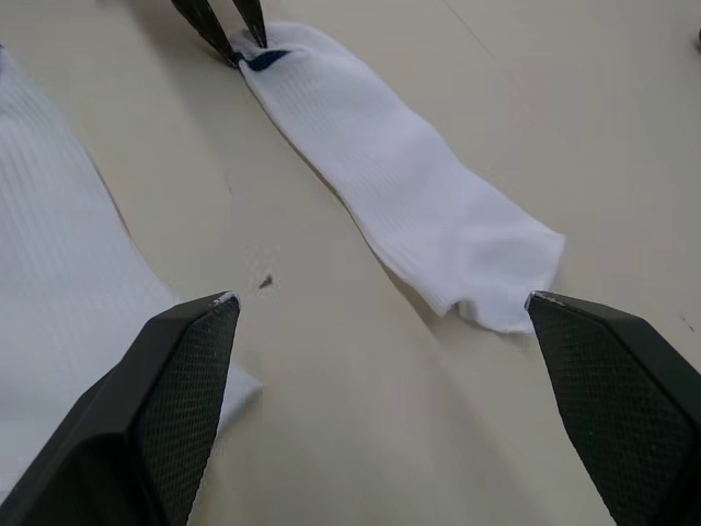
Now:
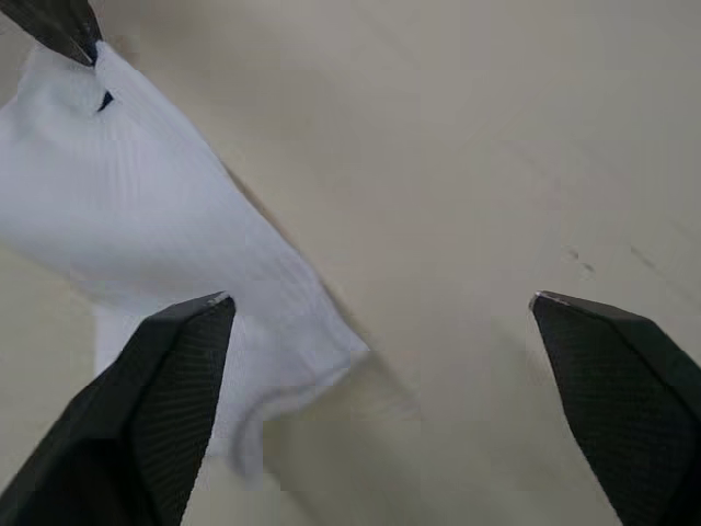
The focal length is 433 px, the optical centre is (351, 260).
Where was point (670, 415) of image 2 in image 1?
on the gripper
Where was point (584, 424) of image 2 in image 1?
on the gripper
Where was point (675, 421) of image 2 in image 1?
on the gripper
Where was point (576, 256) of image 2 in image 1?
[655, 318]
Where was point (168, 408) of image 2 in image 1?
on the gripper
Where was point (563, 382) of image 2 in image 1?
on the gripper
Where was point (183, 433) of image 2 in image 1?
on the gripper
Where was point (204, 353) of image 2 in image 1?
on the gripper
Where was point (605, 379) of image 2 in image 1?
on the gripper
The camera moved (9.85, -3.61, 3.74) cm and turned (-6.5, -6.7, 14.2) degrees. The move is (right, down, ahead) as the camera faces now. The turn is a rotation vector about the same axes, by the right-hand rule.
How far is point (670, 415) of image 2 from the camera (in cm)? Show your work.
Match in image 1: it moves with the camera, so can't triangulate
Depth ≈ 6.1 cm
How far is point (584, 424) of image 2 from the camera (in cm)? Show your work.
Match in image 1: it moves with the camera, so can't triangulate
Depth ≈ 8.2 cm
